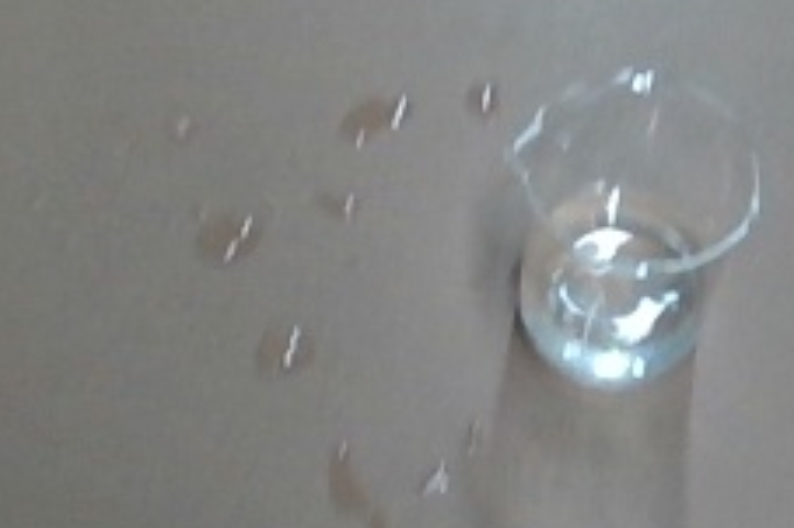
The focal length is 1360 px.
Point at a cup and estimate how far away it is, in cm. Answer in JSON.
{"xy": [638, 169], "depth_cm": 35.2}
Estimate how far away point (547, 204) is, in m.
0.344
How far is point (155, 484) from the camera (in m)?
0.300
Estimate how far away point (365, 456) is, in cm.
30.8
